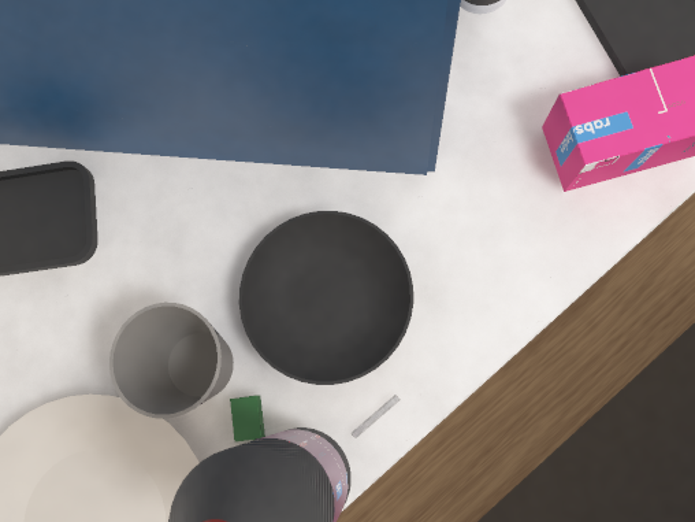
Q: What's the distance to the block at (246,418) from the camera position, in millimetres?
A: That's 609 millimeters.
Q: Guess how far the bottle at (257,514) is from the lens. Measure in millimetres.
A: About 345 millimeters from the camera.
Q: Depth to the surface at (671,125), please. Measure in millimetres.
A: Approximately 570 millimeters.
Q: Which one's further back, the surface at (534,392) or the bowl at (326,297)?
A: The surface at (534,392) is deeper.
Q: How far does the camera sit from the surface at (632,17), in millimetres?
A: About 658 millimeters.
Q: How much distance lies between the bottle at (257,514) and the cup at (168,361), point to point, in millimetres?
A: roughly 318 millimeters
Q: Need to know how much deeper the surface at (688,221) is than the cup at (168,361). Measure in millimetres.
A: That's about 807 millimeters.
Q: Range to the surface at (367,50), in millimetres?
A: Close to 427 millimeters.
